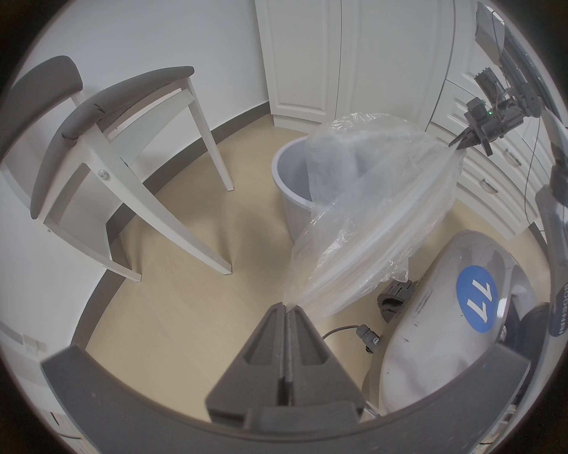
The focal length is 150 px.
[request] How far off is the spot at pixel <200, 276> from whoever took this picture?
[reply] 41.1 cm
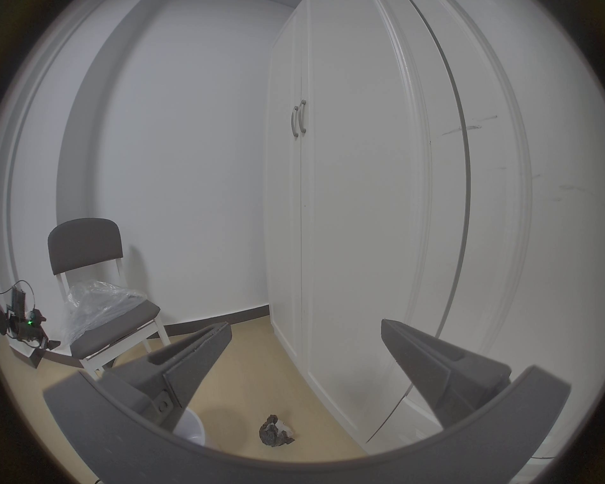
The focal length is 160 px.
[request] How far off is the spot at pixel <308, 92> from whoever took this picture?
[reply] 37.5 cm
